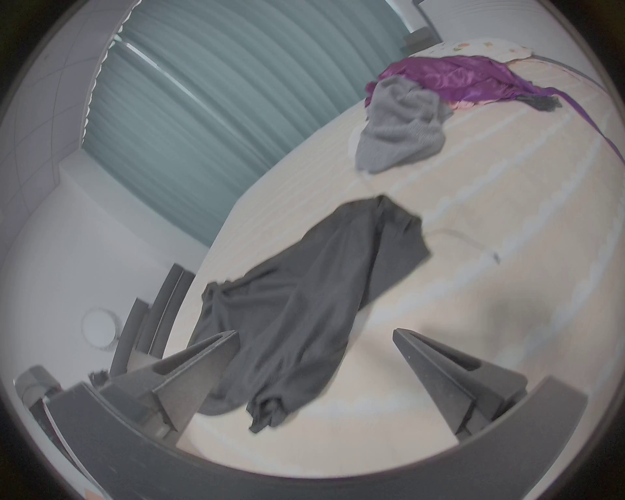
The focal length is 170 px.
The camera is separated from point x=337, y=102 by 1055 mm.
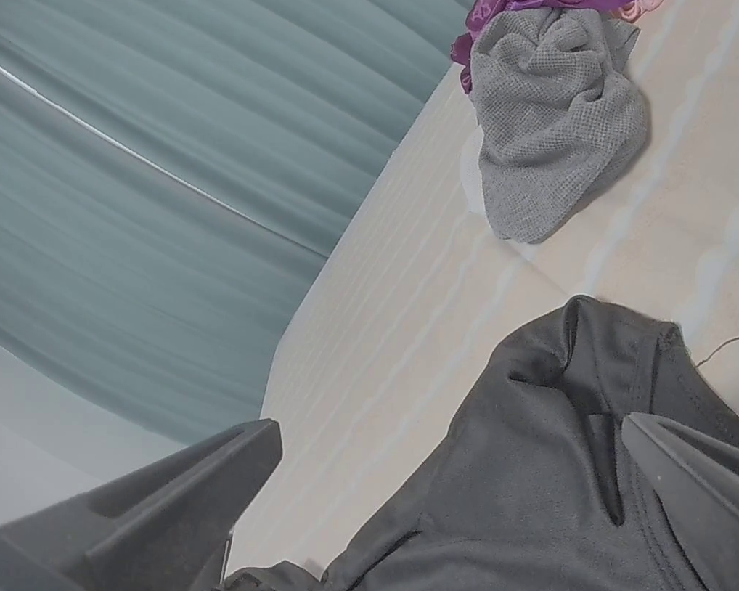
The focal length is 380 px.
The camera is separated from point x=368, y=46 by 1251 mm.
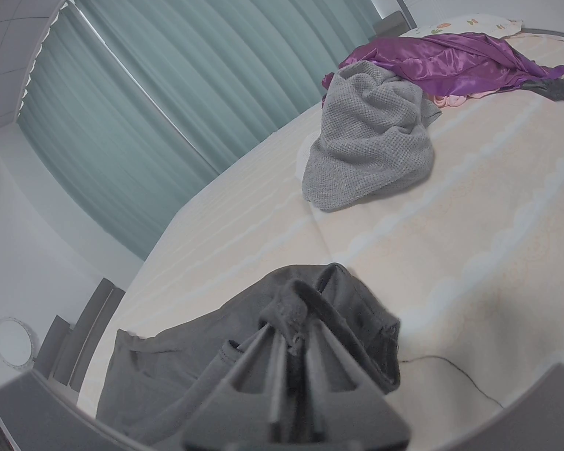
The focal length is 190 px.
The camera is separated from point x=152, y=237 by 1892 mm.
